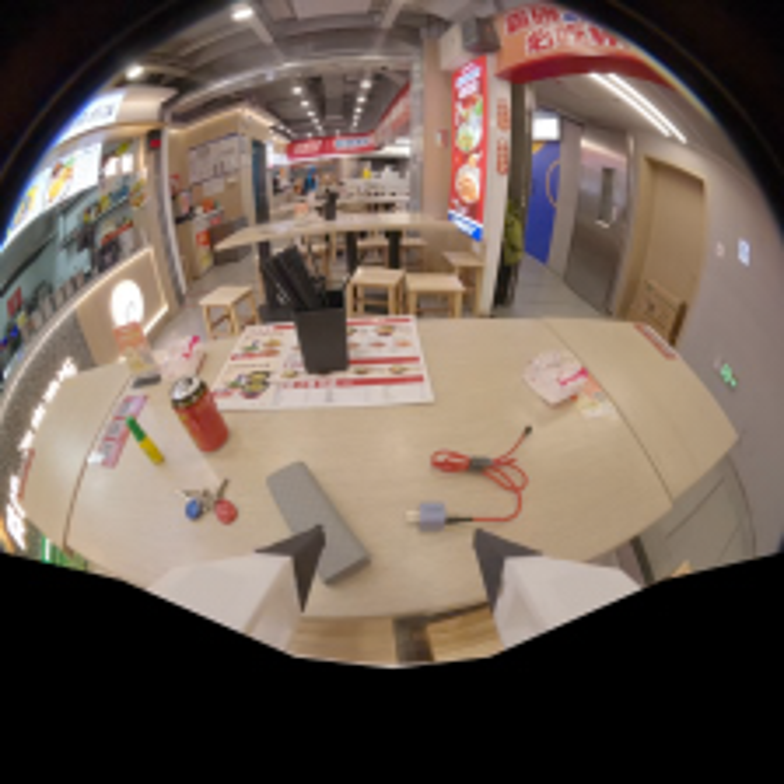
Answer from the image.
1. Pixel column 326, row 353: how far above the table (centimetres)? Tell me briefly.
It's 4.6 cm up.
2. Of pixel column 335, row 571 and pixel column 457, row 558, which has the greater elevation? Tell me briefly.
It's pixel column 335, row 571.
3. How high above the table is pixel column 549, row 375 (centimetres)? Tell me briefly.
Its height is 4.1 cm.
